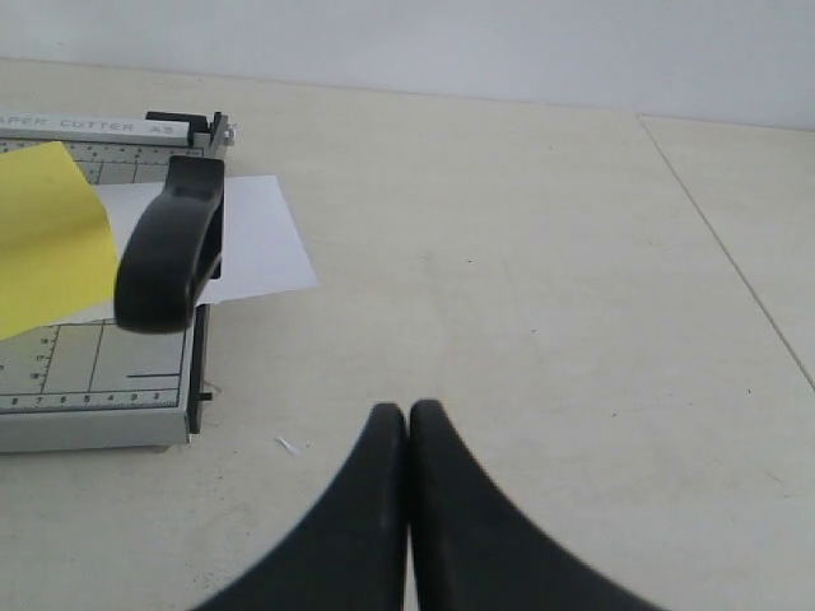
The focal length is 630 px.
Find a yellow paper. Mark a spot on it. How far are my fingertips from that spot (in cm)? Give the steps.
Where the fingertips would meet: pixel (402, 443), depth ≈ 12.0 cm
Yellow paper: pixel (57, 247), depth ≈ 29.1 cm
Forward = object depth - fingertip depth = 29.1 - 12.0 = 17.1 cm
Right of the fingertips ≈ -15.9 cm
Down from the fingertips ≈ -4.5 cm
Straight-line distance = √(forward² + right² + down²) = √(17.1² + (-15.9)² + (-4.5)²) = 23.8 cm
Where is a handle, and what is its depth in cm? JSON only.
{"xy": [171, 257], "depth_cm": 16.5}
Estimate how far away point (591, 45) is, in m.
0.60
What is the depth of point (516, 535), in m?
0.07
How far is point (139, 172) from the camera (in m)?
0.41
